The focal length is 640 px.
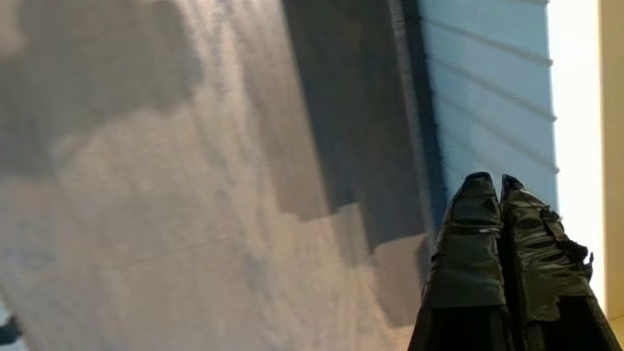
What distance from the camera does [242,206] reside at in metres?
0.667

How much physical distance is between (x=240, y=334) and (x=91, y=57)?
1.024 feet

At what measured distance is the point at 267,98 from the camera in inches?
25.10

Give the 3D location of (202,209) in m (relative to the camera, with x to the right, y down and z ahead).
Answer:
(-0.104, 0.034, 0.660)

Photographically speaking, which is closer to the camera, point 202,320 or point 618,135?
point 618,135

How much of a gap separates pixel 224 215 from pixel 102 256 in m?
0.119

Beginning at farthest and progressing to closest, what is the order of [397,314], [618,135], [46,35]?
[397,314] > [46,35] > [618,135]

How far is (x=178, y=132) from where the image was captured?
2.081ft

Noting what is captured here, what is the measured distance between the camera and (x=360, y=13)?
626 mm

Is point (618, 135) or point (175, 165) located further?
point (175, 165)

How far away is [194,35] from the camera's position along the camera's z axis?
2.000ft

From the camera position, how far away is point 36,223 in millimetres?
639

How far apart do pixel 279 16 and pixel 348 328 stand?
34.9cm

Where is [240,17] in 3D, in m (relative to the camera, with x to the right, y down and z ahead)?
(-0.061, -0.141, 0.610)

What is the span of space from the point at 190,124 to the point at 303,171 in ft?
0.379

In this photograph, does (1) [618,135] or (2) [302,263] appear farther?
(2) [302,263]

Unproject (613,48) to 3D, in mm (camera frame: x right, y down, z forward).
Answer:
(167, -72, 340)

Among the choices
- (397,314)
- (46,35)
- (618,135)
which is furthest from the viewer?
(397,314)

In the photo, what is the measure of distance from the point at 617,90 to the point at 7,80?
49.2cm

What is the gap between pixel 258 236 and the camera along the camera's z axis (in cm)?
67.9

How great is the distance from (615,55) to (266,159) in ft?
1.257

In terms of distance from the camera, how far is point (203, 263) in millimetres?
678

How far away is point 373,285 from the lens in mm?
720
